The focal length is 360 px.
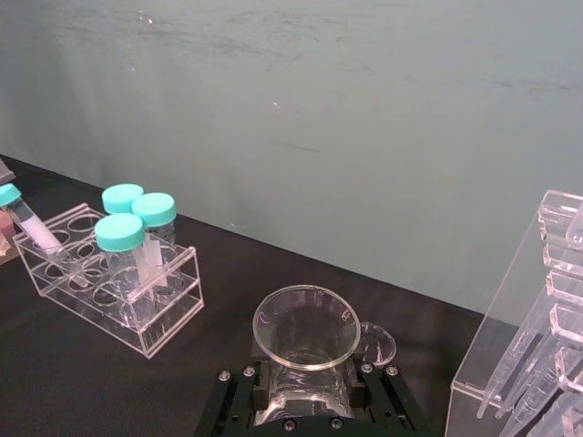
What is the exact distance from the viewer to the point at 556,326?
13.0 cm

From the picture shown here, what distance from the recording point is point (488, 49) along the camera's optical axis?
0.55 metres

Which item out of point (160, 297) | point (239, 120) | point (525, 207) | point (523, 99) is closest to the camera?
point (160, 297)

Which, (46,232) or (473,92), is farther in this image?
(473,92)

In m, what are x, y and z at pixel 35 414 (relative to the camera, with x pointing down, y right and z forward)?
(0.147, -0.191, 0.268)

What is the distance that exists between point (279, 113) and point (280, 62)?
103mm

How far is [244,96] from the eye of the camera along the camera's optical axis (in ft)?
2.58

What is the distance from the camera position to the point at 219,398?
0.12m

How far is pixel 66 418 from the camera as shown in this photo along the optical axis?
26.7 cm

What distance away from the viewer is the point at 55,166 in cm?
127.3

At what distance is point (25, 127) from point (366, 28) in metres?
1.21

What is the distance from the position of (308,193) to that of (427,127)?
0.998 ft

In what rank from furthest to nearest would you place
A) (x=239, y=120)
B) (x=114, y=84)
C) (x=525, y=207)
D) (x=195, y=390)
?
1. (x=114, y=84)
2. (x=239, y=120)
3. (x=525, y=207)
4. (x=195, y=390)

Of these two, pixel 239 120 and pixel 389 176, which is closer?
pixel 389 176

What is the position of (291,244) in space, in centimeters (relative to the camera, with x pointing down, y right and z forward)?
(6.6, 0.3, 95.9)

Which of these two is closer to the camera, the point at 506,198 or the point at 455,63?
the point at 455,63

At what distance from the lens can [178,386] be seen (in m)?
0.29

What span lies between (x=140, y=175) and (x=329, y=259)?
0.62m

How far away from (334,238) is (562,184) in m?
0.46

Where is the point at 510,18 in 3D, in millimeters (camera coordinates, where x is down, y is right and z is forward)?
(-292, 320, 515)

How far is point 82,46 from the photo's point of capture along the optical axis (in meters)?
0.92

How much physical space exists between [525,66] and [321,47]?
0.34 meters

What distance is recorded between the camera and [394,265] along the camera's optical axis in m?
0.85
